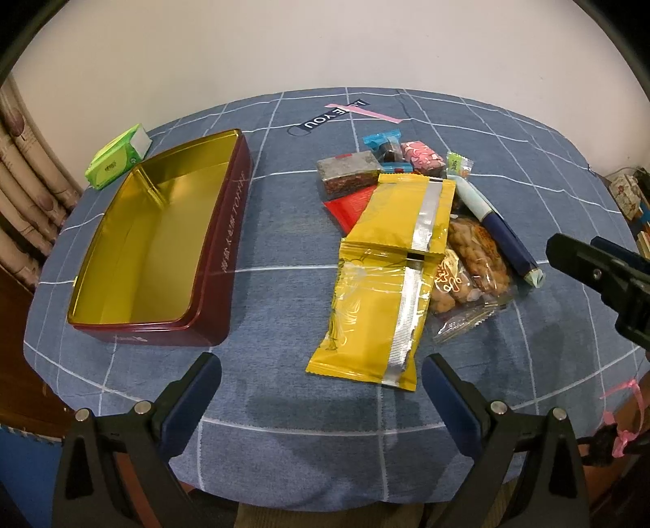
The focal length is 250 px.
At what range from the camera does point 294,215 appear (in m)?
0.232

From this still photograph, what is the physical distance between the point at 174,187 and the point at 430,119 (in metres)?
0.397

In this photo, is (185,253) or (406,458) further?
(185,253)

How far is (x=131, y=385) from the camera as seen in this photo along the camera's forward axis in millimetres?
162

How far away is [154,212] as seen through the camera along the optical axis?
26.5 centimetres

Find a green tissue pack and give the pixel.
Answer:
(117, 163)

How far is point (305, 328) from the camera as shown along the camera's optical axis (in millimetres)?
179

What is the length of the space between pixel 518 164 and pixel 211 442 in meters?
0.487

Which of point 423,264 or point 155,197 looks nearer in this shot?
point 423,264

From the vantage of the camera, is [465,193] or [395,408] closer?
[395,408]

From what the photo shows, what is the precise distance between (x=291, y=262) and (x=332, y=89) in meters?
0.407

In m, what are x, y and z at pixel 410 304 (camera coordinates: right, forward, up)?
(0.059, 0.156, -0.016)

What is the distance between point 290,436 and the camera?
14.1cm

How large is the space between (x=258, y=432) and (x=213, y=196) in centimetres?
24.6

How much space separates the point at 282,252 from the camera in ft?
0.700

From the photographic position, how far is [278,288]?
0.197 m

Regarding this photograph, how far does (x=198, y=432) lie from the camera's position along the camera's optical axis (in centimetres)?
14.3

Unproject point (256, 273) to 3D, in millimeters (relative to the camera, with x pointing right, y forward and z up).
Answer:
(-54, 206, 5)

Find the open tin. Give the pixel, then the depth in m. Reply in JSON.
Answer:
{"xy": [162, 260], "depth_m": 0.226}
